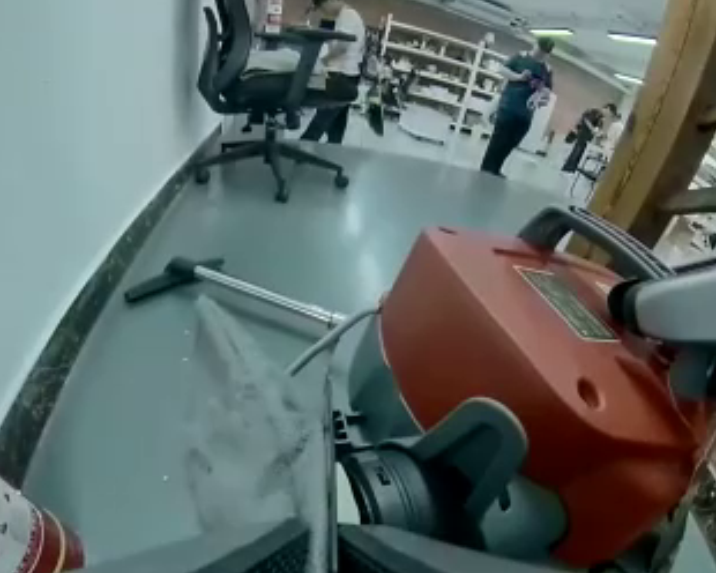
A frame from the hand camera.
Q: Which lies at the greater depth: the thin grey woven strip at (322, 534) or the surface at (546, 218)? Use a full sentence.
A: For the thin grey woven strip at (322, 534) versus the surface at (546, 218), the deeper object is the surface at (546, 218).
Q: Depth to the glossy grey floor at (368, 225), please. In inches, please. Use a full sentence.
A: By my estimate, the glossy grey floor at (368, 225) is 53.5 inches from the camera.
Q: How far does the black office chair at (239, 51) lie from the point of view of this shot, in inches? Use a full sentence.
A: The black office chair at (239, 51) lies at roughly 42.5 inches from the camera.
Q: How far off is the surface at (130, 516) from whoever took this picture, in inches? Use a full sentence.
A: Along the camera's viewing axis, the surface at (130, 516) is 13.5 inches out.
